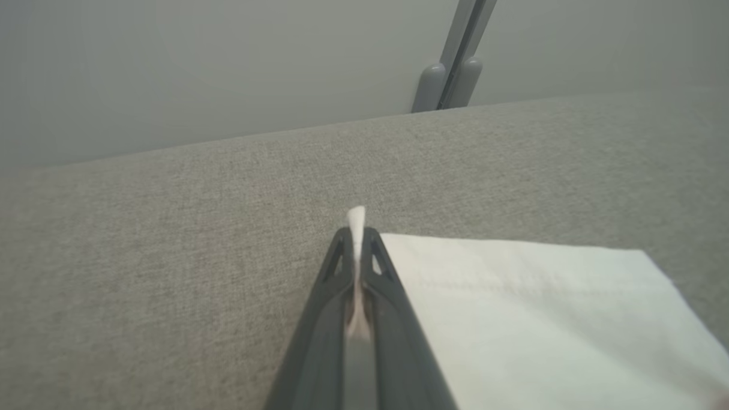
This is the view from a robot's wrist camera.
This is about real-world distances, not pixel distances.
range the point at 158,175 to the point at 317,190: 6.7cm
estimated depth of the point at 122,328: 8.3cm
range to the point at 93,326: 8.2cm
